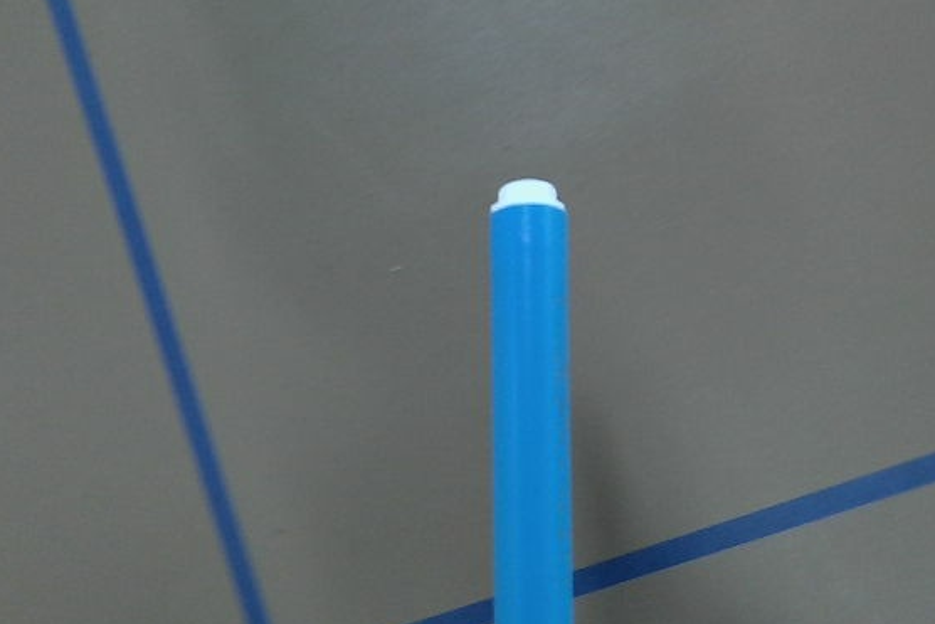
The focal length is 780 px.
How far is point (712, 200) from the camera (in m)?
0.287
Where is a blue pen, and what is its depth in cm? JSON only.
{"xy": [528, 219], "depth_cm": 13.6}
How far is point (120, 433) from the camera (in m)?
0.320
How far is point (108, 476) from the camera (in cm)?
32.1
